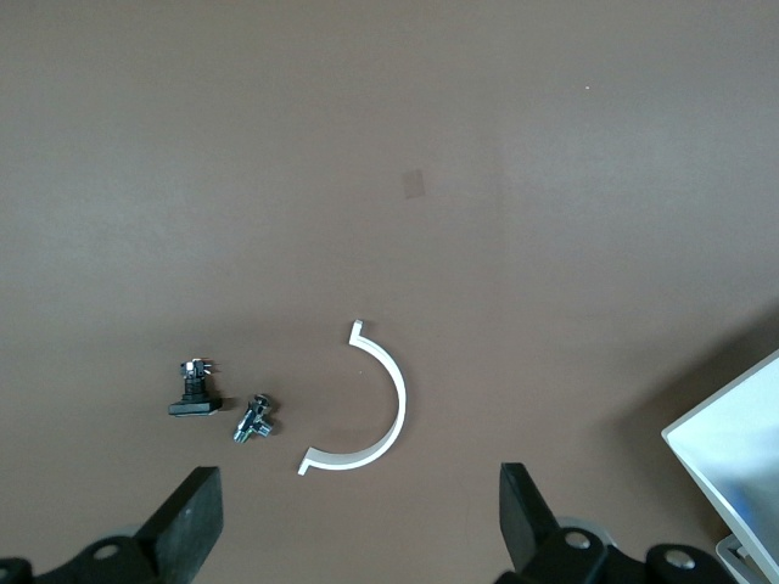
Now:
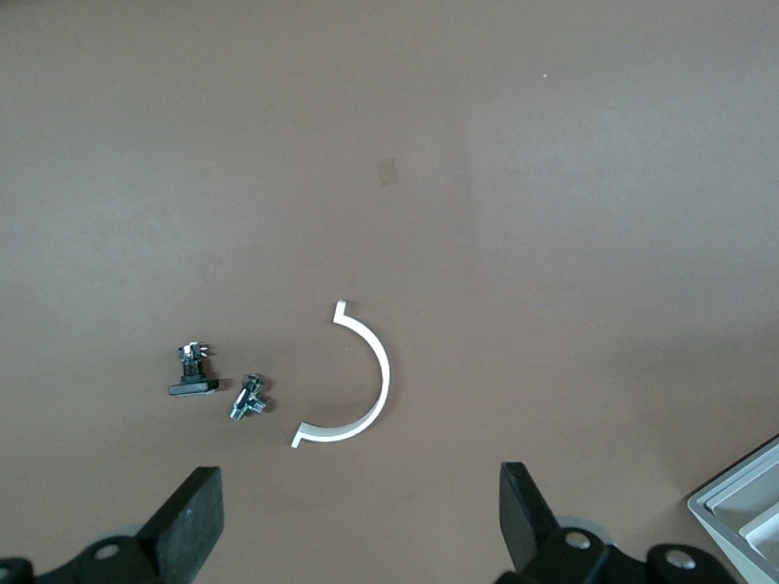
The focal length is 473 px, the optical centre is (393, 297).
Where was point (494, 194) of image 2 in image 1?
[527, 212]
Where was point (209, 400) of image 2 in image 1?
[212, 421]
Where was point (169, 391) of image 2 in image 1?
[169, 410]
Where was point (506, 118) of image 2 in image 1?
[544, 132]
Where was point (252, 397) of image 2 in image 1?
[258, 419]
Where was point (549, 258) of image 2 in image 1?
[582, 284]
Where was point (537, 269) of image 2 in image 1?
[569, 295]
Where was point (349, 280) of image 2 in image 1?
[367, 298]
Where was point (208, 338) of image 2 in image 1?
[212, 354]
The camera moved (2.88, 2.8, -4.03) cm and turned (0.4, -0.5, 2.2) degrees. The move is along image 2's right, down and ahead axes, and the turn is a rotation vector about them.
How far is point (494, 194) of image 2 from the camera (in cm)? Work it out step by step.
Match in image 1: (527, 212)
Lens distortion: small
Corrected for the turn = (527, 212) rotated by (-0.4, 0.5, -2.2) degrees = (528, 210)
Parallax in x = 528 - 494 = 34 px
Pixels from centre = 528 - 393 = 135 px
Depth = (focal length * move right - pixels from centre * move ahead) / parallax = (473 * 2.88 - 135 * (-4.03)) / 34 = (1362.24 - (-544.05)) / 34 = 1906.29 / 34 = 56.1 cm
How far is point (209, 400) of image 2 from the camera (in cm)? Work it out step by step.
Match in image 1: (212, 421)
Lens distortion: small
Corrected for the turn = (212, 421) rotated by (-0.4, 0.5, -2.2) degrees = (221, 431)
Parallax in y = 431 - 400 = 31 px
Pixels from centre = 431 - 297 = 134 px
Depth = (focal length * move down - pixels from centre * move ahead) / parallax = (473 * 2.8 - 134 * (-4.03)) / 31 = (1324.4 - (-540.02)) / 31 = 1864.42 / 31 = 60.1 cm
